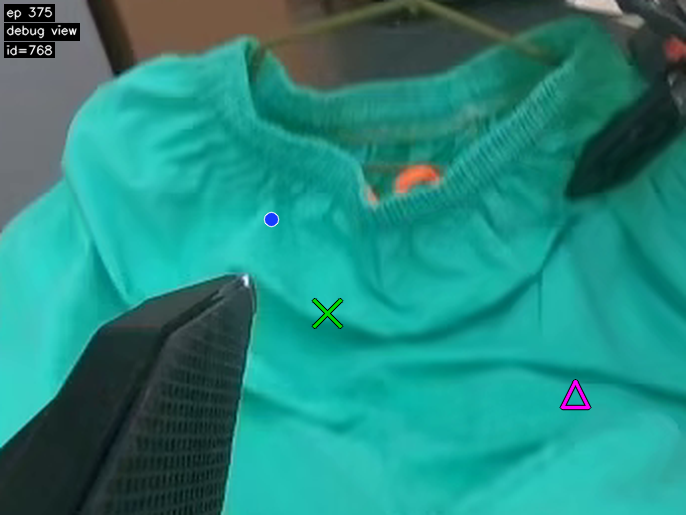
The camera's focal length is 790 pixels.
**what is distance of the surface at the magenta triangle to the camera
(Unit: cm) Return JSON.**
{"answer_cm": 33.2}

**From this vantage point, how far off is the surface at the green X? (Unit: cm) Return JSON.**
{"answer_cm": 36.0}

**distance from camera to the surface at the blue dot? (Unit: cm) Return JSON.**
{"answer_cm": 37.6}

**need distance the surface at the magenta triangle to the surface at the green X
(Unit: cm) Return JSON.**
{"answer_cm": 11.6}

